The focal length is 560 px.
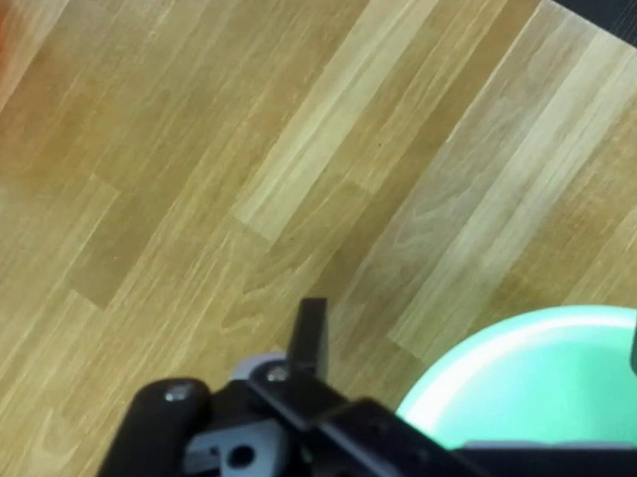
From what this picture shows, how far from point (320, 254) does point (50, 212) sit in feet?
0.474

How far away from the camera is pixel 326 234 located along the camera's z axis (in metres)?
0.267

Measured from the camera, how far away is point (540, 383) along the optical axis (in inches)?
9.28

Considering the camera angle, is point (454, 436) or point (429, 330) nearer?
point (454, 436)

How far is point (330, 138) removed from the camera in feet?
0.884

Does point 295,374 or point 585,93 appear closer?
point 295,374

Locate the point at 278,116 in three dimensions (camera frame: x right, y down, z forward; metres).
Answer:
(-0.019, -0.059, 0.277)

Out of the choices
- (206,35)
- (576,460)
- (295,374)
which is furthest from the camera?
(206,35)

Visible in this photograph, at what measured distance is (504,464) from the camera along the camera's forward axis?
0.087 meters

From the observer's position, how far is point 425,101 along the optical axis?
25.8cm

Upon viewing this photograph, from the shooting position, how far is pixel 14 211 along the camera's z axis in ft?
1.024

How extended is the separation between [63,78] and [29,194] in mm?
63

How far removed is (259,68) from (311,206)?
7.3 cm

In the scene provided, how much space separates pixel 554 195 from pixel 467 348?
90mm

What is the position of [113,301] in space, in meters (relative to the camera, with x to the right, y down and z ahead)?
(-0.101, 0.032, 0.294)

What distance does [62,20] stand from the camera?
31.1cm

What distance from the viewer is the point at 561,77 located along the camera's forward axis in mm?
243

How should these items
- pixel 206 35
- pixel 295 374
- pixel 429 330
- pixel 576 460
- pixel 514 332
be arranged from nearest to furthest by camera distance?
pixel 576 460, pixel 295 374, pixel 514 332, pixel 429 330, pixel 206 35

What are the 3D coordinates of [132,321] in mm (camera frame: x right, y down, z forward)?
(-92, 42, 291)

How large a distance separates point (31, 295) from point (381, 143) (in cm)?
19.6

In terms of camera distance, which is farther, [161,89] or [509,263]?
[161,89]

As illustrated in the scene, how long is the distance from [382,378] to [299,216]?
0.280ft

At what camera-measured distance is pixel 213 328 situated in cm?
27.9
